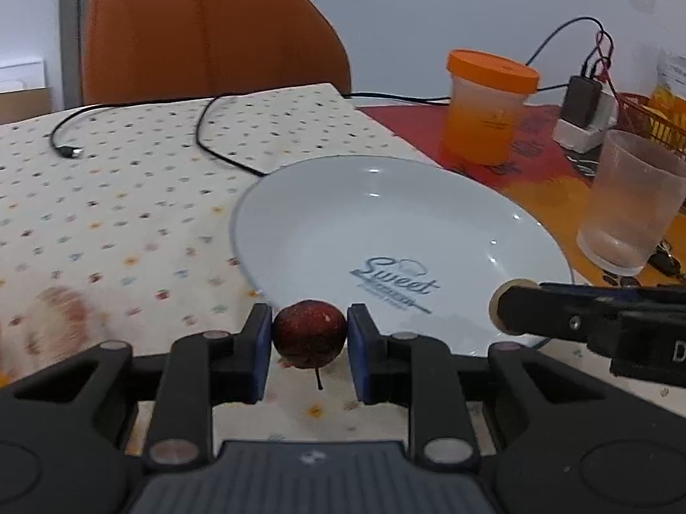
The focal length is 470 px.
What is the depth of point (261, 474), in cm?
5.5
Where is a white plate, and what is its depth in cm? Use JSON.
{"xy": [416, 242], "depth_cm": 32.3}
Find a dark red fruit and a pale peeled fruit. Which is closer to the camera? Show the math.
Dark red fruit: at (308, 330), depth ~ 13.4 cm
Pale peeled fruit: at (63, 324), depth ~ 20.2 cm
Compare the depths: 13.4 < 20.2
Closer to the camera: dark red fruit
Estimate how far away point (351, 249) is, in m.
0.308
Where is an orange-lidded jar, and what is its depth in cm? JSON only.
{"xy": [493, 86], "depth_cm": 43.0}
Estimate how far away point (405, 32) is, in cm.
122.0
